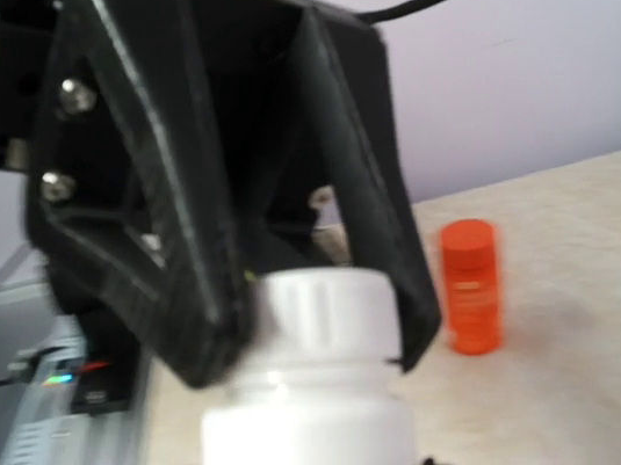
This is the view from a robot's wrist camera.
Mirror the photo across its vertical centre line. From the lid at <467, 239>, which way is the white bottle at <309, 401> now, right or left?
right
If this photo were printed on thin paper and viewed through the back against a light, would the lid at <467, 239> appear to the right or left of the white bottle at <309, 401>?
left
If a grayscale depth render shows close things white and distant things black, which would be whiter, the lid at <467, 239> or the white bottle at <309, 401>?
the white bottle
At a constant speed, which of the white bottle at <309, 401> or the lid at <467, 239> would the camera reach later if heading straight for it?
the lid
